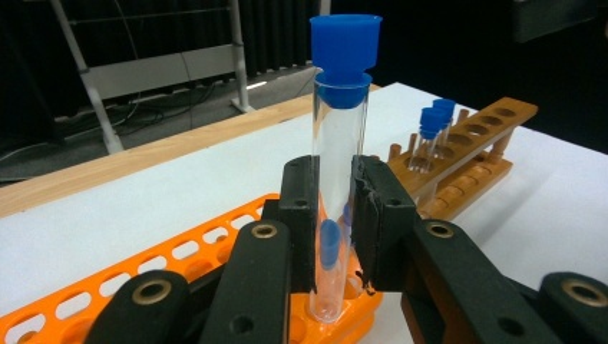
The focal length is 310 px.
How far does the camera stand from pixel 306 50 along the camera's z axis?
8.355 feet

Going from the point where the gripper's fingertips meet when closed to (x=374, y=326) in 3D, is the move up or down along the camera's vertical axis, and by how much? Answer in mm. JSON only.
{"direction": "down", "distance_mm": 102}

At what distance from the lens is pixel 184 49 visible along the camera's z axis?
75.45 inches

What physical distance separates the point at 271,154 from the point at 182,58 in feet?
4.66

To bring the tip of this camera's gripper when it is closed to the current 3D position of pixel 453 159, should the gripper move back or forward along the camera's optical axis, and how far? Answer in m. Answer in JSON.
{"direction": "forward", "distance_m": 0.128}

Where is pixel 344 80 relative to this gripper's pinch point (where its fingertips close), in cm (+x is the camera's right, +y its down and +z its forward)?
(-0.1, -2.7, -4.7)

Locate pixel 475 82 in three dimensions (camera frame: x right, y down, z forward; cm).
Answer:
(55.2, -29.2, 99.9)

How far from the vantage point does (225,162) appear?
0.39 m

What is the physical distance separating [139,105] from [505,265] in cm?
214.3

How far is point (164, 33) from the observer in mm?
1792

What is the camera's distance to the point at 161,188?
34.3 cm

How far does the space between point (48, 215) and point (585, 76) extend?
42.79 inches

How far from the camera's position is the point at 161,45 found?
1812 millimetres

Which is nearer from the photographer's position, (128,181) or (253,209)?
(253,209)

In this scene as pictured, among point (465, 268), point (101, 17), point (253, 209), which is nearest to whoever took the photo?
point (465, 268)

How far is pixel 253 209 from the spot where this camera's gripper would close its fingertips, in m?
0.14

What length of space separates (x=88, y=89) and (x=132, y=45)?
438mm

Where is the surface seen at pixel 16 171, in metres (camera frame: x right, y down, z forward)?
(-1.319, -0.008, 1.416)

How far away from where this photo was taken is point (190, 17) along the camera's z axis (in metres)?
1.85

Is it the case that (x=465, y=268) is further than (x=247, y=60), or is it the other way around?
(x=247, y=60)

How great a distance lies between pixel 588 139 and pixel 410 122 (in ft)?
2.11

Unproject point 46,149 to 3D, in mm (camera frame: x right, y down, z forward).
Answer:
(-1307, -117, 1566)

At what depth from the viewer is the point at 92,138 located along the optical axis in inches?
65.33

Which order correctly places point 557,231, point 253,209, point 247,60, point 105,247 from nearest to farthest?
point 253,209 → point 105,247 → point 557,231 → point 247,60

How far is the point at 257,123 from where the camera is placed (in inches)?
20.10

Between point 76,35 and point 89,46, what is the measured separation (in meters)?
0.07

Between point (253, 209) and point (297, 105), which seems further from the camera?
point (297, 105)
